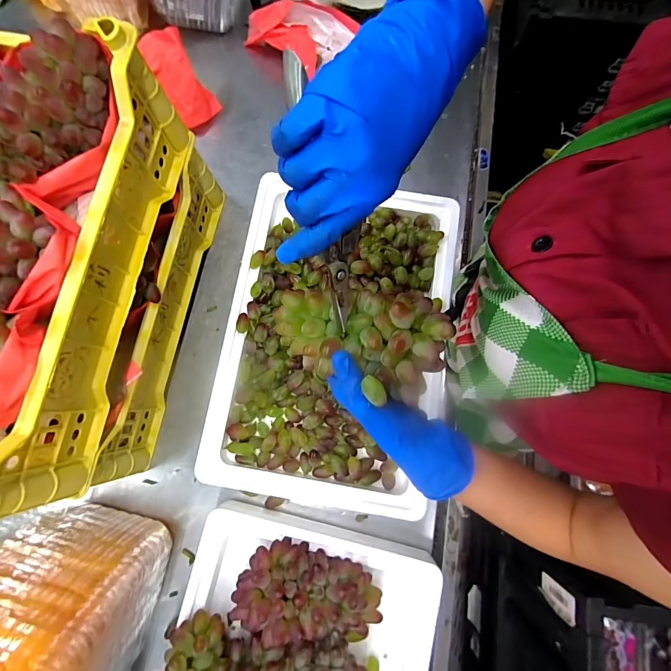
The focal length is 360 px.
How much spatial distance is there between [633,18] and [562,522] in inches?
27.67

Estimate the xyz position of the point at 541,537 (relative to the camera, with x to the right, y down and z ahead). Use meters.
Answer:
(0.180, 0.177, 0.313)

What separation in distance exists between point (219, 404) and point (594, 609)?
463mm

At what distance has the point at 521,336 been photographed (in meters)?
0.238

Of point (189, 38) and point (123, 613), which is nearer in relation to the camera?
point (123, 613)

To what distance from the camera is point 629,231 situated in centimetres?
18.8

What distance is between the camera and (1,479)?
0.285 meters

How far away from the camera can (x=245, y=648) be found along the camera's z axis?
409 millimetres

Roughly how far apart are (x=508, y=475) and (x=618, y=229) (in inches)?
8.91

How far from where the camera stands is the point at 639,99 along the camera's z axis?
0.209 m

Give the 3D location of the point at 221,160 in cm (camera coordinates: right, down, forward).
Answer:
(-19.1, -29.1, 59.4)

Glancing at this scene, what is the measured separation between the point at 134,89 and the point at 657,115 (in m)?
0.428

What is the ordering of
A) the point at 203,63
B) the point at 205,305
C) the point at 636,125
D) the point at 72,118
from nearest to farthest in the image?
the point at 636,125 → the point at 72,118 → the point at 205,305 → the point at 203,63

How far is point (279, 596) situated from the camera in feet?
1.235

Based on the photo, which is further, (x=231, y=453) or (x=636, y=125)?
(x=231, y=453)

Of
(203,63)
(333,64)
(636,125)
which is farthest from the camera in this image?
(203,63)

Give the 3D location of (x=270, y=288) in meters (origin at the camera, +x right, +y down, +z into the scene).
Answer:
(-0.091, -0.065, 0.496)

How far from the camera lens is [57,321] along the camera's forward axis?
31.3 centimetres

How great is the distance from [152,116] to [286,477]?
452 millimetres

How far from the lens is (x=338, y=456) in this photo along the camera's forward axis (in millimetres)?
471

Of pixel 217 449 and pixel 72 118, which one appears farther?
pixel 217 449

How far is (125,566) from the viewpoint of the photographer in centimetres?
37.5

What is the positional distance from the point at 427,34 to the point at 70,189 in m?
0.364
